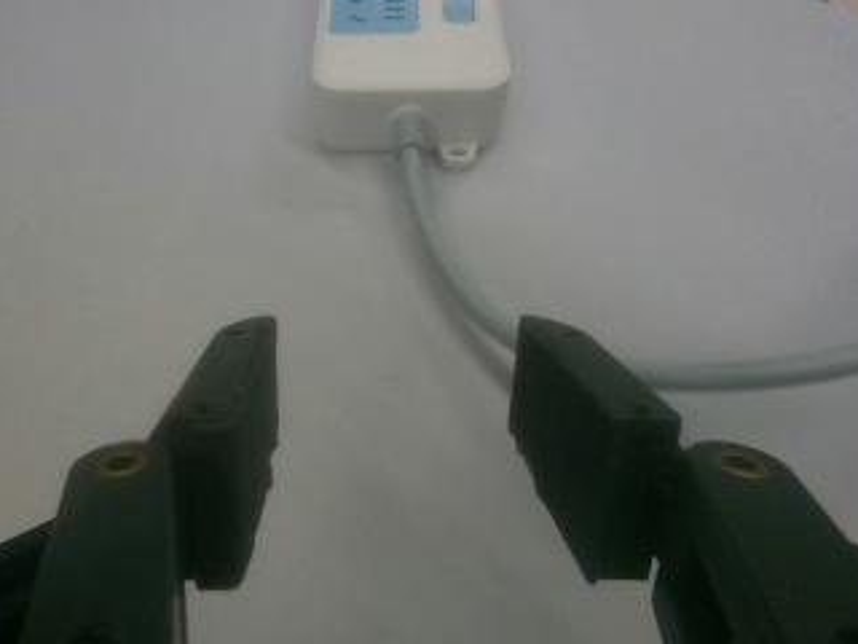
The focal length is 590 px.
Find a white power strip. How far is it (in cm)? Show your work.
Pixel: (411, 55)
Opposite edges: (317, 84), (505, 84)
Size in pixels = 505 − 317 = 188 px
Actual size ≈ 6.5 cm
Distance from the camera = focal length × actual size ÷ size in pixels = 590 × 6.5 ÷ 188 = 20.4 cm
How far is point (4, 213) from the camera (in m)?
0.22
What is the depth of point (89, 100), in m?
0.25
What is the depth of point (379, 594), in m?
0.14
